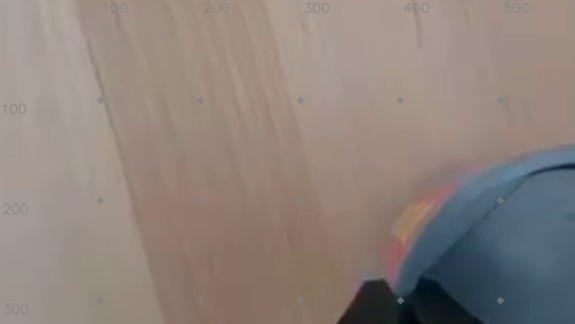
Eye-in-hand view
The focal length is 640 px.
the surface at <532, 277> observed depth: 10.1 cm
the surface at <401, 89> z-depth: 15.0 cm
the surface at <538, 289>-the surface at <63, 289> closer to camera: the surface at <538, 289>
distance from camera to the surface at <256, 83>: 15.6 cm
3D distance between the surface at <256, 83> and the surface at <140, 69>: 2.9 cm
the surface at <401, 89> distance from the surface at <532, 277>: 6.2 cm
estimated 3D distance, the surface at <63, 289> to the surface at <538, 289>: 11.8 cm
